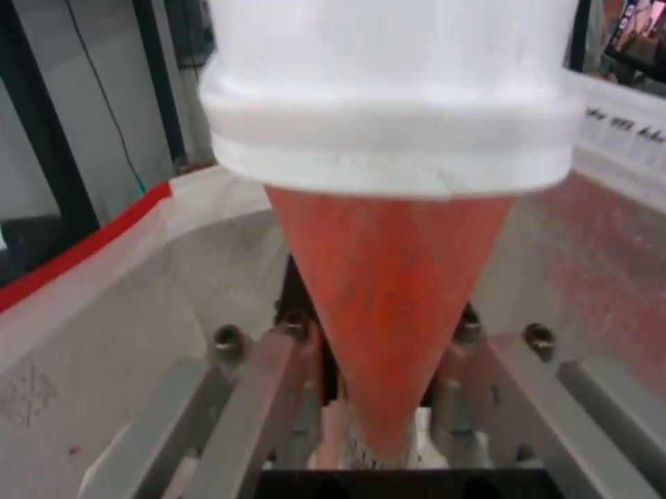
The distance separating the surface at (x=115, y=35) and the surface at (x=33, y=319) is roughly 38.1 in.
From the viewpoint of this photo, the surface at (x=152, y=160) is 41.0 in away.
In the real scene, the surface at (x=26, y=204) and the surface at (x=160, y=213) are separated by 27.7 in, point to point.
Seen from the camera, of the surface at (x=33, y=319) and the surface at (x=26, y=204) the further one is the surface at (x=26, y=204).
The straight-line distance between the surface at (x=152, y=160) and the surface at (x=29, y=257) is 22.8 in.
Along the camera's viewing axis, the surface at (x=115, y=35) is 35.0 in out.
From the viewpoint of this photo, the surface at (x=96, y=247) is 6.8 in away.
